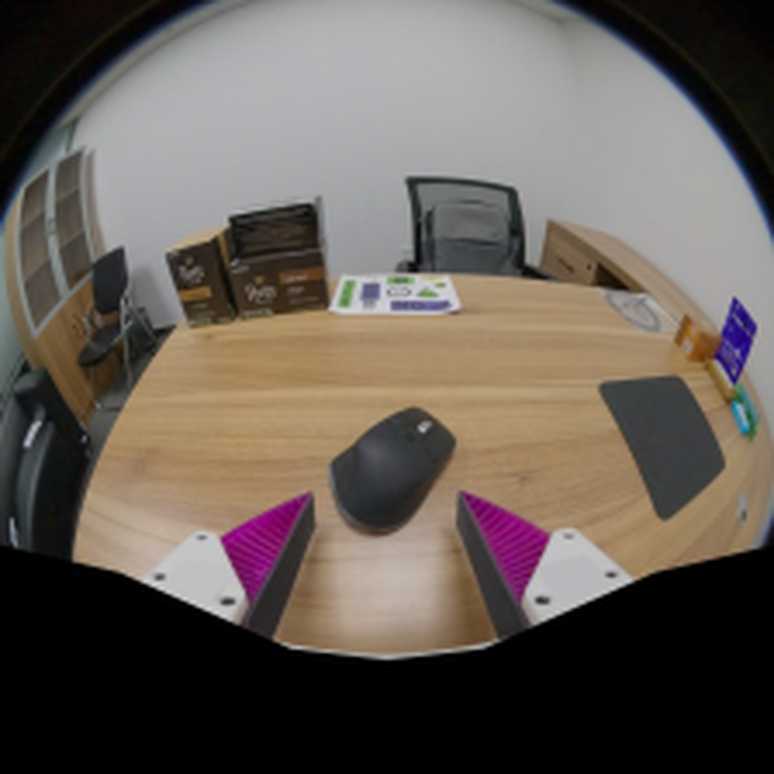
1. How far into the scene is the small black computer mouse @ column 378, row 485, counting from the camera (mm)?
205 mm
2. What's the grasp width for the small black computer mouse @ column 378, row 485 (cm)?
6.5 cm
